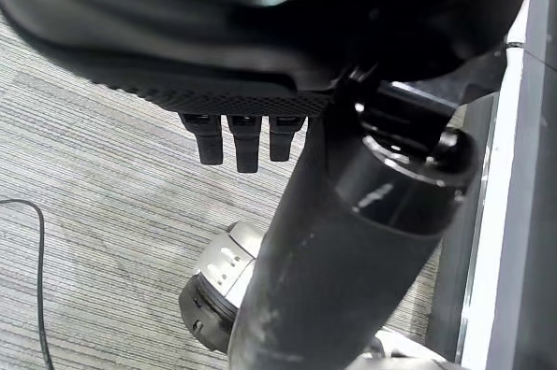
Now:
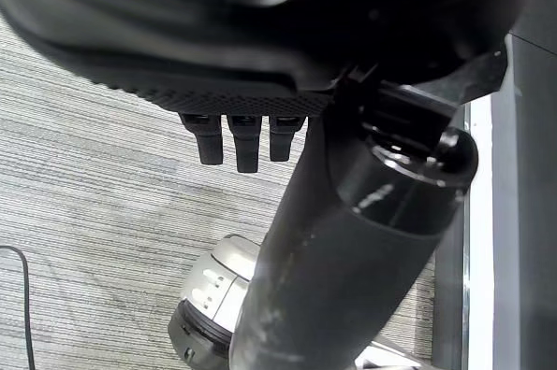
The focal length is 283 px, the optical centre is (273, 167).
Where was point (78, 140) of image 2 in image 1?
[104, 109]
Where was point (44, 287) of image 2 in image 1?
[53, 246]
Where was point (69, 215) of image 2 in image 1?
[87, 180]
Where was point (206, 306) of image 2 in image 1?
[220, 283]
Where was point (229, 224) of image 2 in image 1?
[239, 212]
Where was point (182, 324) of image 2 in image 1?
[194, 297]
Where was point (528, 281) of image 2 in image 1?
[527, 311]
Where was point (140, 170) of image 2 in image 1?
[160, 146]
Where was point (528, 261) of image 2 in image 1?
[530, 291]
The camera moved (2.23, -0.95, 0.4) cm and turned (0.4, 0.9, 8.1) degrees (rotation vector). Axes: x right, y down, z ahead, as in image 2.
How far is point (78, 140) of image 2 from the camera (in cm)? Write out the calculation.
Same point in image 1: (104, 109)
Lens distortion: small
Corrected for the turn = (104, 109) rotated by (-0.4, -0.9, -8.1) degrees = (92, 135)
Disparity in x = 92 - 78 = 14 px
Pixels from centre = 92 - 273 = -181 px
Depth = (focal length · move right - pixels from centre · move ahead) / disparity = (283 · 2.23 - (-181) · 0.4) / 14 = (631.09 - (-72.4)) / 14 = 703.49 / 14 = 50.2 cm
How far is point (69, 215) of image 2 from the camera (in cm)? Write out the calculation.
Same point in image 1: (87, 180)
Lens distortion: small
Corrected for the turn = (87, 180) rotated by (-0.4, -0.9, -8.1) degrees = (84, 209)
Disparity in x = 84 - 69 = 15 px
Pixels from centre = 84 - 273 = -189 px
Depth = (focal length · move right - pixels from centre · move ahead) / disparity = (283 · 2.23 - (-189) · 0.4) / 15 = (631.09 - (-75.6)) / 15 = 706.69 / 15 = 47.1 cm
